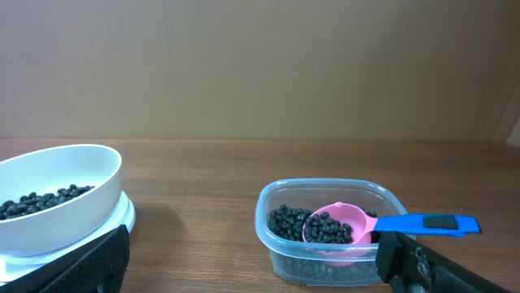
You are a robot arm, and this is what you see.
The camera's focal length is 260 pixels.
Measured along the approach axis, the fingertips are short of the bowl located at (42, 171) by 9.6 inches.
The side of the gripper that the bowl located at (42, 171) is on is the left.
